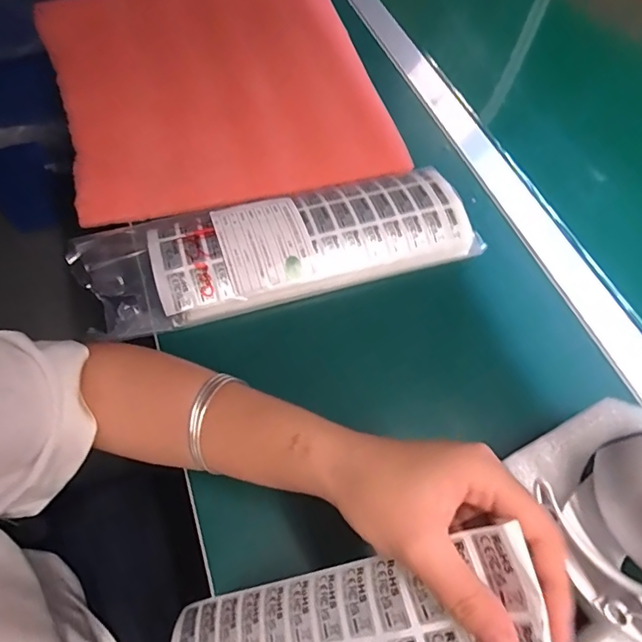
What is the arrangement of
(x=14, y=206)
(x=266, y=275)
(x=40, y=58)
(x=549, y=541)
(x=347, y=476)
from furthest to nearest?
(x=14, y=206)
(x=40, y=58)
(x=266, y=275)
(x=347, y=476)
(x=549, y=541)

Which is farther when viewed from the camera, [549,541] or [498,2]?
[498,2]

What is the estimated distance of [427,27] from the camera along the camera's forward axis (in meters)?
1.23

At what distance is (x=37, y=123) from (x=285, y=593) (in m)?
1.24

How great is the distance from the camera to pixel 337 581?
251 mm

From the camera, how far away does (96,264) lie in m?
0.40

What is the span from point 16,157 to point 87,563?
1.07m

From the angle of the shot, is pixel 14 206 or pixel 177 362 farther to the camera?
pixel 14 206

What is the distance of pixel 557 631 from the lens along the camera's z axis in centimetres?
19.3

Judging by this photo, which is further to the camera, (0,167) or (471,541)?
(0,167)

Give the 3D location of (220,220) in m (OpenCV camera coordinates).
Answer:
(-0.089, -0.088, 0.417)

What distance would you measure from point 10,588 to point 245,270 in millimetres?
255

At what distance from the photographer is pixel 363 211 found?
42.6 cm

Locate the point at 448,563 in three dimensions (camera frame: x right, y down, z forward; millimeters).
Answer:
(55, 104, 203)

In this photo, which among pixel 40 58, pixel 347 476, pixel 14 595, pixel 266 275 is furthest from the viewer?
pixel 40 58

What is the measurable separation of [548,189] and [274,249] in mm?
1072

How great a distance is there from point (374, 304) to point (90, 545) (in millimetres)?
397

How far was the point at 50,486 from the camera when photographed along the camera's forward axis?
31.5 centimetres

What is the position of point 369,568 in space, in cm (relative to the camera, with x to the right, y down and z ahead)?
(2.5, 12.7, 24.3)

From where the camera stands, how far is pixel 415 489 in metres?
0.22

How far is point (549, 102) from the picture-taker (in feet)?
3.64

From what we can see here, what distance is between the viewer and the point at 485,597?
0.648 feet

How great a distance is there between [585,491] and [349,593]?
17.0cm
